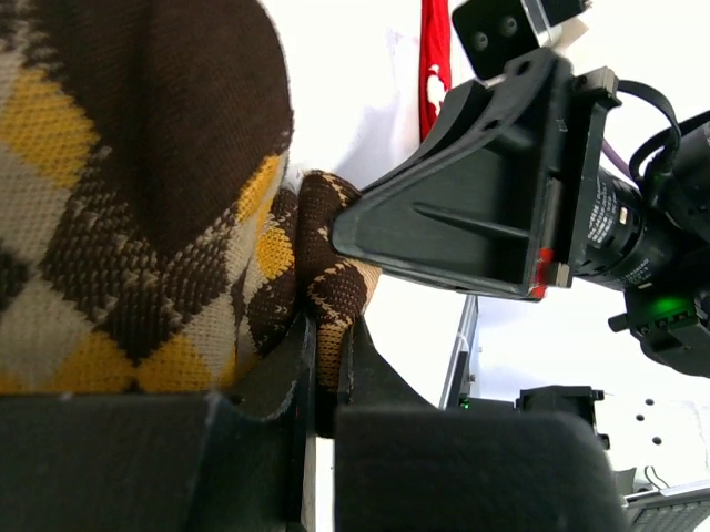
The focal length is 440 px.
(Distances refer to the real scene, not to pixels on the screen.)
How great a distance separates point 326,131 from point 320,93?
0.051 feet

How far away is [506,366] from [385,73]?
65.1cm

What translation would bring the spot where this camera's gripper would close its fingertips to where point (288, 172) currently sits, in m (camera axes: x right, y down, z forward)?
(-0.018, -0.053, 0.010)

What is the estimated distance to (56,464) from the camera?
3.1cm

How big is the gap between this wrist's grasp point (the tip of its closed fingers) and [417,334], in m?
0.212

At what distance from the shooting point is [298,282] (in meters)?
0.135

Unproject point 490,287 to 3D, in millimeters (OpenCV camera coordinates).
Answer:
(51, 7, 159)

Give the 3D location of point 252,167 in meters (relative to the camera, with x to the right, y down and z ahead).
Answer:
(-0.022, -0.022, 0.096)

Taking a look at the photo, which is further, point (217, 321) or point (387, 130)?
point (387, 130)

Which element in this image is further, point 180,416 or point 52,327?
point 52,327

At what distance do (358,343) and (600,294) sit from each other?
2.241 ft

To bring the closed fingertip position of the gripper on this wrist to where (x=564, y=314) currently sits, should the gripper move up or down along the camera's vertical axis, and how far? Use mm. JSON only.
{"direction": "down", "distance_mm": 57}

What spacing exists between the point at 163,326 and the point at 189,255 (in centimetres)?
1.5

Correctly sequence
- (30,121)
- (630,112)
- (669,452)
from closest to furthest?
(30,121) → (669,452) → (630,112)

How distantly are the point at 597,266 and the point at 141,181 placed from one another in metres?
0.210

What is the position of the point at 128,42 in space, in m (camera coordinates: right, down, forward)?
(-0.042, -0.042, 0.080)

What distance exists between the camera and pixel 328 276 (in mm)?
136

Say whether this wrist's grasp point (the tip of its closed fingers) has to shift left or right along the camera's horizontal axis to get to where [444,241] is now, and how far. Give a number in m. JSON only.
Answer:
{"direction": "right", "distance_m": 0.039}

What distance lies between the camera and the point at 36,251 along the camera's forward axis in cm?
7.3

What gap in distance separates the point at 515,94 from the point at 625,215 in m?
0.085

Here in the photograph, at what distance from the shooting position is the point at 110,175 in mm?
80

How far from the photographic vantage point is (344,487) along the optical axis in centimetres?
3.0

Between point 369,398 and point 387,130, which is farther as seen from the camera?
point 387,130

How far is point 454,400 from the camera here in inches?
19.32

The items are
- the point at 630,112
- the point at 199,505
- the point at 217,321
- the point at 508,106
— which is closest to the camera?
the point at 199,505

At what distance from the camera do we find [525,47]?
0.695 feet

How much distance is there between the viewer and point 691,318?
22.0cm
